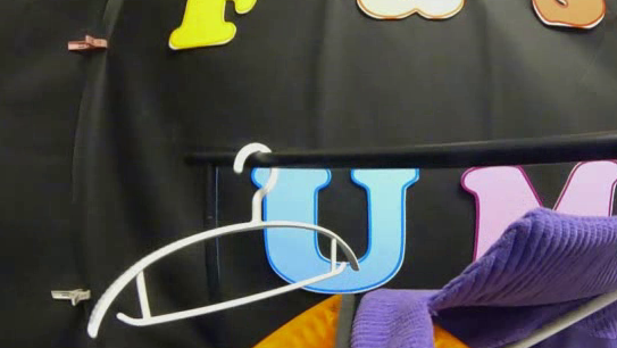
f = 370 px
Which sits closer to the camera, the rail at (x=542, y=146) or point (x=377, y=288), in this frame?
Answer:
The rail at (x=542, y=146).
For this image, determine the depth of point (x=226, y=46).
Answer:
77.0 centimetres.
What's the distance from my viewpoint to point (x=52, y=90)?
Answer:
73.8 centimetres.
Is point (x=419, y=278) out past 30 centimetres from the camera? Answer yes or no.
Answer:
Yes.
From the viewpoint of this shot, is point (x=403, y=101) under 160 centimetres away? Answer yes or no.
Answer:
Yes.
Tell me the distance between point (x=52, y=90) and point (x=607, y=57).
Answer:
133.1 centimetres.
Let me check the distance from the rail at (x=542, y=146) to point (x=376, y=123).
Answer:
53.2 centimetres.
